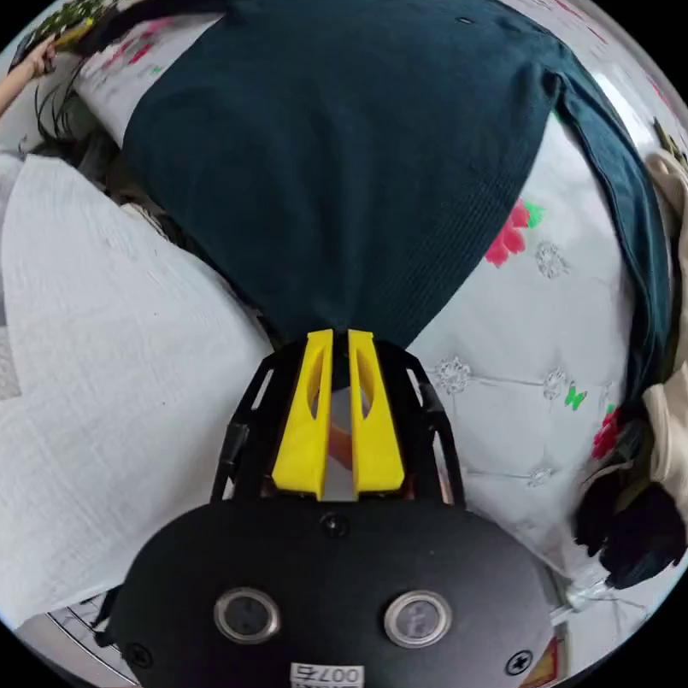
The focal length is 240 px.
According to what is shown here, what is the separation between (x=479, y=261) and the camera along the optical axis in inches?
7.83

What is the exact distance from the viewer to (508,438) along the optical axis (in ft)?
0.76

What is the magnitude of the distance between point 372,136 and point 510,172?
0.14 metres

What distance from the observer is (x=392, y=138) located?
18.1 cm

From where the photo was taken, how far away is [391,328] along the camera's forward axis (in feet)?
0.72

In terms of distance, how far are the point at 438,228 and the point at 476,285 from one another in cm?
6.4

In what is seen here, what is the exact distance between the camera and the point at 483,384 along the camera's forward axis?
0.730 feet

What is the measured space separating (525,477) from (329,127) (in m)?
0.46

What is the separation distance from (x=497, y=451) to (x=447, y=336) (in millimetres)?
159

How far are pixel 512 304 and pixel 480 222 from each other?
0.278 ft

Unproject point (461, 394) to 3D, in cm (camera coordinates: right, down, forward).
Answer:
(11.9, 5.1, 22.7)

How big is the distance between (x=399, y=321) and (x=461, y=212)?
0.12 m

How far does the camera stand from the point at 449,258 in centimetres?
20.1

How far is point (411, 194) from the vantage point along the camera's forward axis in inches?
7.59

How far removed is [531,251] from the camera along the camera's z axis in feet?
0.64

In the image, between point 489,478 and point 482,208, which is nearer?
point 482,208

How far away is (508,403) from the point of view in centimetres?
22.4

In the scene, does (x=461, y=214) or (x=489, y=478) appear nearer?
(x=461, y=214)

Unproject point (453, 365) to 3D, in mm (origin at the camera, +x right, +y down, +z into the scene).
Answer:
(107, 21, 222)

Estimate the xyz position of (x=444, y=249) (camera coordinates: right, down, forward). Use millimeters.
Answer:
(93, -85, 199)
